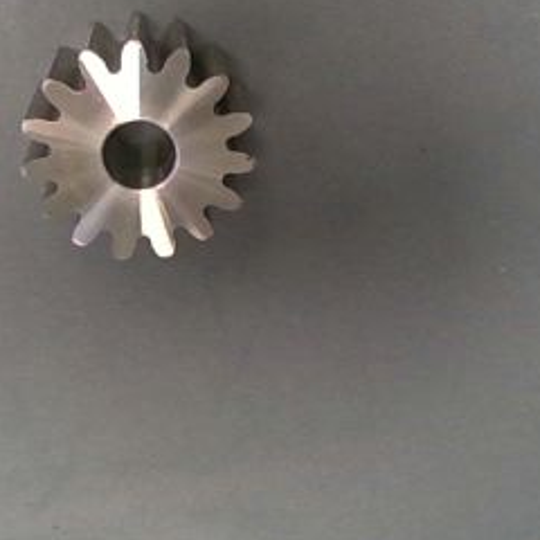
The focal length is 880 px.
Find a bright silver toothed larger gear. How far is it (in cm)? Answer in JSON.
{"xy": [138, 151], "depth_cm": 20.1}
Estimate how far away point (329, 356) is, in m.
0.26
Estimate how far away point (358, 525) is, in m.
0.29
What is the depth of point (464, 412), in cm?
27.4
